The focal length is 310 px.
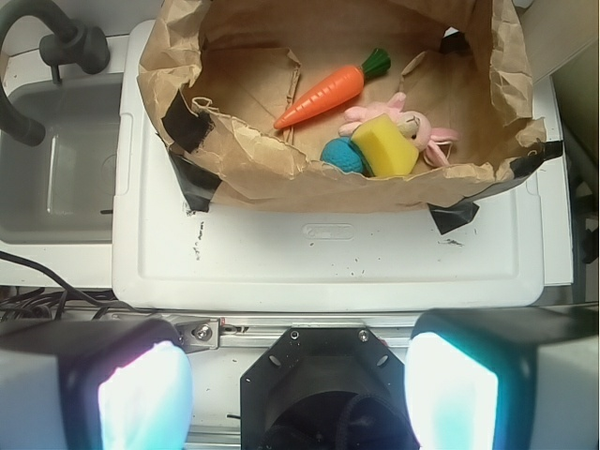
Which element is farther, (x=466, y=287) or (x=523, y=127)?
(x=466, y=287)

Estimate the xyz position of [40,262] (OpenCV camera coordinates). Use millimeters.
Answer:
(-247, 33, 297)

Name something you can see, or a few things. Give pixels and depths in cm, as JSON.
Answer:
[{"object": "sponge", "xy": [384, 146], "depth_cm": 23.9}, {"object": "pink bunny", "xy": [424, 127], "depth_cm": 25.7}, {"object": "white lid", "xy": [328, 258], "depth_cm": 27.9}, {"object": "grey sink", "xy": [56, 159], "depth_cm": 31.3}]

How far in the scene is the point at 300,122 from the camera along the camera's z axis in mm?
290

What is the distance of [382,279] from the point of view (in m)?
0.28

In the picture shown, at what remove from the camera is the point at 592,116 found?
272mm

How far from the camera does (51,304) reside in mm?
294

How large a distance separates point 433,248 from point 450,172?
5.32 inches

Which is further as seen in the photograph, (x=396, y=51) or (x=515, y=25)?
(x=396, y=51)

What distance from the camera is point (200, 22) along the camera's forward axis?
0.20 meters

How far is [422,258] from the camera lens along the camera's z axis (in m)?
0.28

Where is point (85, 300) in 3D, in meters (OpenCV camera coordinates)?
(-0.195, 0.069, 0.293)

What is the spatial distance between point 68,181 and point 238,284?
212 mm

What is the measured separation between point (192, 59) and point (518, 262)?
12.73 inches

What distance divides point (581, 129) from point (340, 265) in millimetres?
293

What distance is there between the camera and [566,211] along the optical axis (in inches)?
11.10

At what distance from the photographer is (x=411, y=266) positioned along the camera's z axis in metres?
0.28
